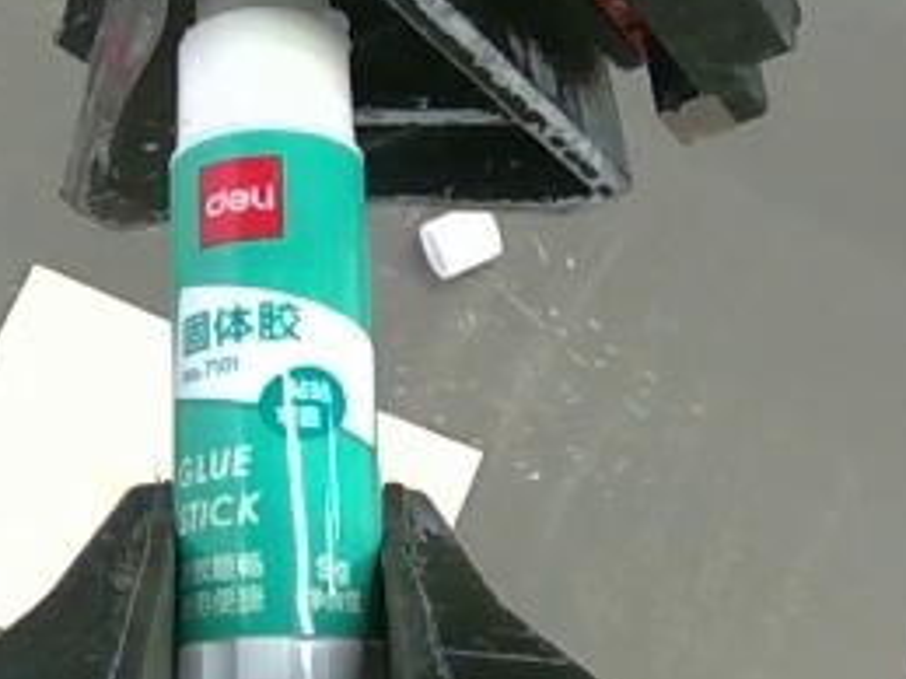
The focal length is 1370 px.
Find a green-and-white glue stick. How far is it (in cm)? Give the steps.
Pixel: (278, 484)
Edge pixels: (178, 372), (374, 369)
Apparent size = √((374 - 178)² + (372 - 369)²) = 196 px
Physical size ≈ 1.9 cm
Depth = focal length × physical size / apparent size = 1370 × 1.9 / 196 = 13.3 cm
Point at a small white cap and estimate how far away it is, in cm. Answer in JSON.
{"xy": [456, 239], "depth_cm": 45.6}
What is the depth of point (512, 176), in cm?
16.7
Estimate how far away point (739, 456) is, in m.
0.450
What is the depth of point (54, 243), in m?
0.466
